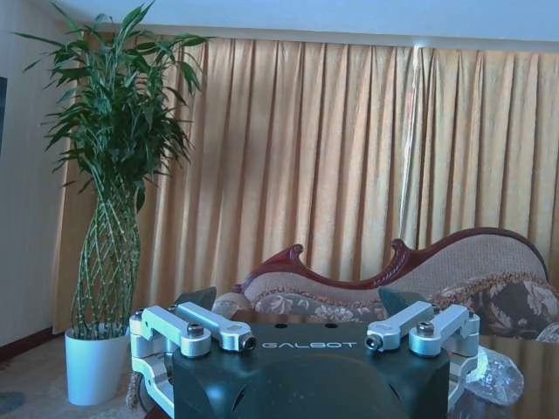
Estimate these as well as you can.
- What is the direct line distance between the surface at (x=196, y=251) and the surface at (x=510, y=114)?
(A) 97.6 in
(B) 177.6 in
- A
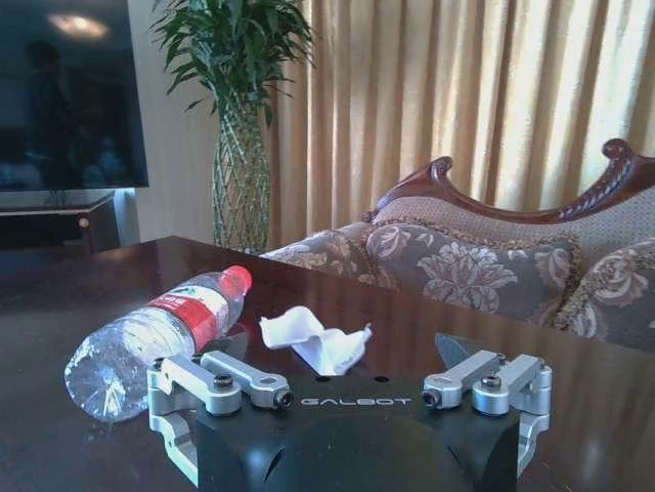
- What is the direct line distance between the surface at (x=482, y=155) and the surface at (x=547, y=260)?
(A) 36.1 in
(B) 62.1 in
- A
